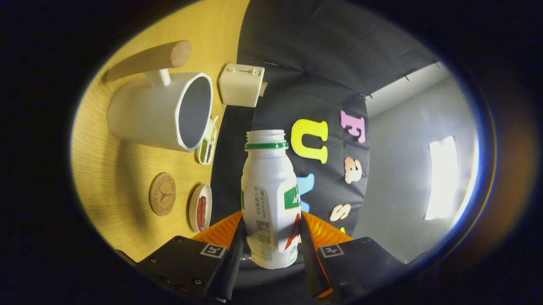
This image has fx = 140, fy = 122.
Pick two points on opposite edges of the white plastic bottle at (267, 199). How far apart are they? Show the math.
Physical size: about 4.8 cm
Opposite edges: (241, 200), (299, 198)
Size in the image = sqrt((299 - 241)^2 + (200 - 198)^2) = 58 px
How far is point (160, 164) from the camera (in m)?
0.179
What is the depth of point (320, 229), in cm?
9.7
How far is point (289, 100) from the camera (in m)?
0.838
